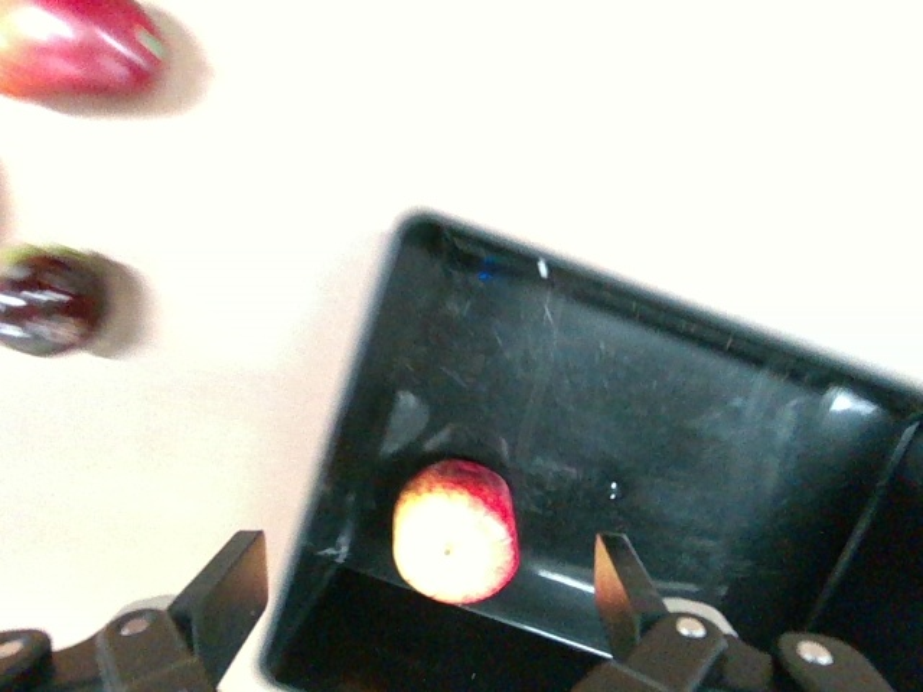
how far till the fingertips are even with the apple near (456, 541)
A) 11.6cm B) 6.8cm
A) 11.6cm
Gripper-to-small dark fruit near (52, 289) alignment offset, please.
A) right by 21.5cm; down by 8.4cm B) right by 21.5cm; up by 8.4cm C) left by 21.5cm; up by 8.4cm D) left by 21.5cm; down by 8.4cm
C) left by 21.5cm; up by 8.4cm
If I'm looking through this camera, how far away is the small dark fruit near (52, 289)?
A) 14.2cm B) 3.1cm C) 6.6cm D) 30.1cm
D) 30.1cm
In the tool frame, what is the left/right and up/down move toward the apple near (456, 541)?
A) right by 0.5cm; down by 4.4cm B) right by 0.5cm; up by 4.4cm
A) right by 0.5cm; down by 4.4cm
